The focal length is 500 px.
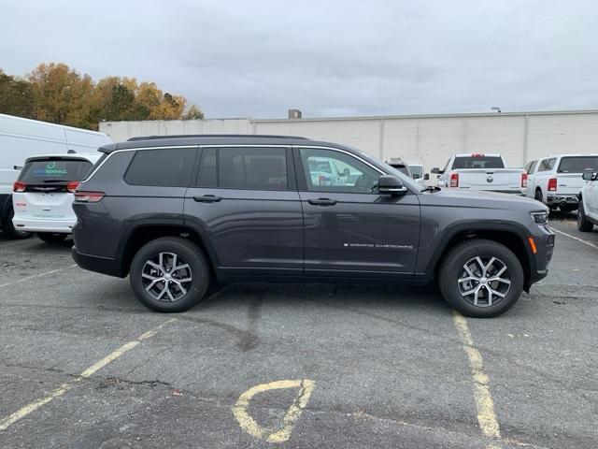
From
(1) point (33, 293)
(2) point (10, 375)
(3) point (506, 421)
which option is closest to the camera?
(3) point (506, 421)

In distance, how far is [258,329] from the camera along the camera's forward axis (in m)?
4.73

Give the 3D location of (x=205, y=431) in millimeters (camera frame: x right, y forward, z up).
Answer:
(-563, 2986, -1241)

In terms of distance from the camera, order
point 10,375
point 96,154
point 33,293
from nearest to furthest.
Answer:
1. point 10,375
2. point 33,293
3. point 96,154

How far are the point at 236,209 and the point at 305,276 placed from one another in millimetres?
978

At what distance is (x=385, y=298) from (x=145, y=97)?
62.0m

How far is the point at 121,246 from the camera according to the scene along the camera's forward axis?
5168 mm

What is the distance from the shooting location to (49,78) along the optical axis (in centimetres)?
5116

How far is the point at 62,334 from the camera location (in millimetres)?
4645

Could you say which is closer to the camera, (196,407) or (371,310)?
(196,407)

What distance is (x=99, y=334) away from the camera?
4.63 m

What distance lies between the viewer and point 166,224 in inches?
201

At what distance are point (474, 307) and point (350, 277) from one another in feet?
4.14

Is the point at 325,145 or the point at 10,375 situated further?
the point at 325,145

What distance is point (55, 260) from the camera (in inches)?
322

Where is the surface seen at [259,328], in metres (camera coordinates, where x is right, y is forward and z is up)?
(-0.38, 4.76, -1.00)

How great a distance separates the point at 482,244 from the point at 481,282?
1.26 ft

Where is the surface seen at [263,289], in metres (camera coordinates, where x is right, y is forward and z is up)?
(-0.43, 6.16, -0.80)

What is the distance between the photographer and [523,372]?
3787mm

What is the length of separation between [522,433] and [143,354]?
9.43 ft

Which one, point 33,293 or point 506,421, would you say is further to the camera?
point 33,293

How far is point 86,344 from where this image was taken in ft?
14.3

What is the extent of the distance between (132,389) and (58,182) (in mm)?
5995
